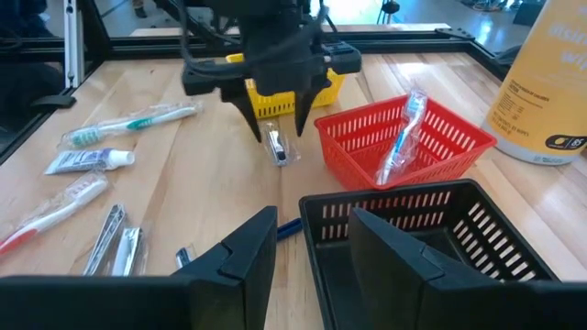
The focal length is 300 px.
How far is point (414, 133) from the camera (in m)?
0.31
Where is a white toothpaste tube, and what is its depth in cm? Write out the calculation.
Location: (106, 159)
Edges: (51, 162), (134, 157)
Span in the image = sqrt((134 - 51)^2 + (162 - 157)^2) = 83 px
Real span ≈ 10.0 cm
Distance from the camera = focal length * real span / span in the image = 300 * 10.0 / 83 = 36.1 cm
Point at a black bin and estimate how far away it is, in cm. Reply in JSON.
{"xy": [447, 212], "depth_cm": 26.3}
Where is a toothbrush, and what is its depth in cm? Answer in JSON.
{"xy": [88, 136], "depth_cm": 37.6}
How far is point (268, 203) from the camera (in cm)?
30.7
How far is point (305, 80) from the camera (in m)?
0.25
